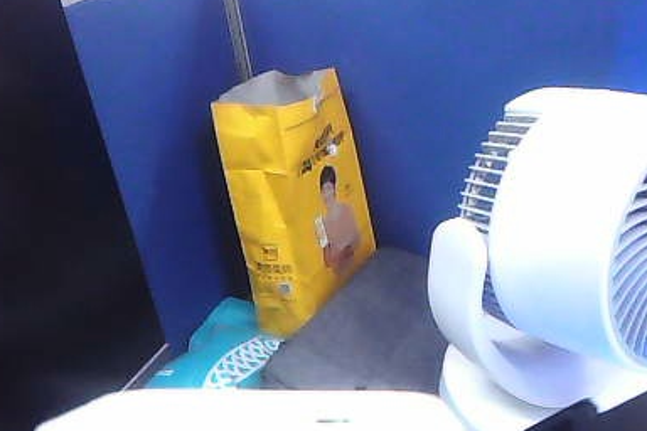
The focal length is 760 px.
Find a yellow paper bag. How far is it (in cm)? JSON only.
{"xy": [295, 197], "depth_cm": 80.1}
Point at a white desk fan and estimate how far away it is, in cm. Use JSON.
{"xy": [614, 251], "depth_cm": 48.3}
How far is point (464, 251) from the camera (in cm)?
56.4
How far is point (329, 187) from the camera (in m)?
0.846
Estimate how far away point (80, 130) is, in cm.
54.6
